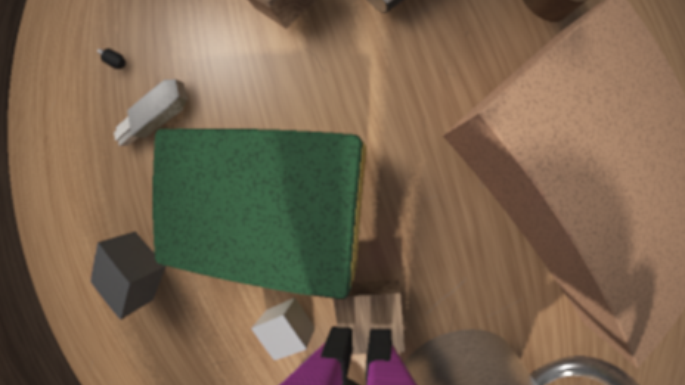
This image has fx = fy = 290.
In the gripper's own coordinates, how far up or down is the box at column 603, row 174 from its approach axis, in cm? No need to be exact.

Shift 7 cm up to line up.

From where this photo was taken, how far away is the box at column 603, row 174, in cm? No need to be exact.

Looks like 7 cm.

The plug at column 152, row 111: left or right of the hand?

Left, as far as I can tell.

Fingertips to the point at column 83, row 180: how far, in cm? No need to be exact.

21 cm in a straight line.

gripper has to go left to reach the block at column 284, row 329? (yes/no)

Yes.

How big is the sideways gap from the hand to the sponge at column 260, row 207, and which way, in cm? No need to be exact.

3 cm left, approximately.

